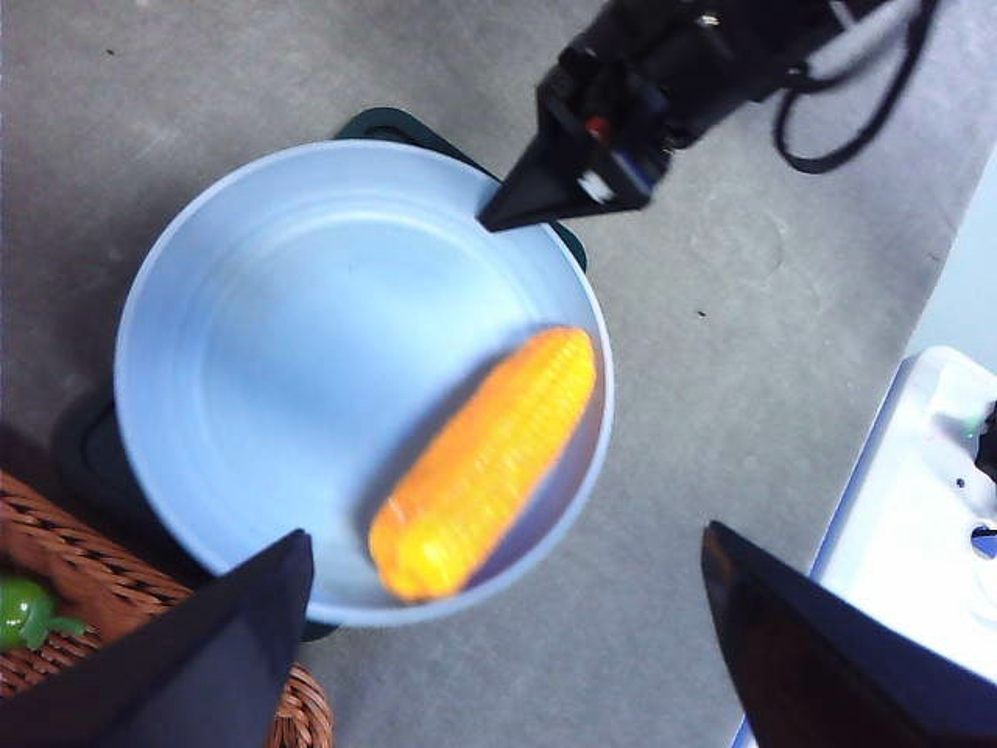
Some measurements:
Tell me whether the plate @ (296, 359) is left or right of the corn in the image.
left

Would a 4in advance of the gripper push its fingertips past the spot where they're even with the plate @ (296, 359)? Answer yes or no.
no

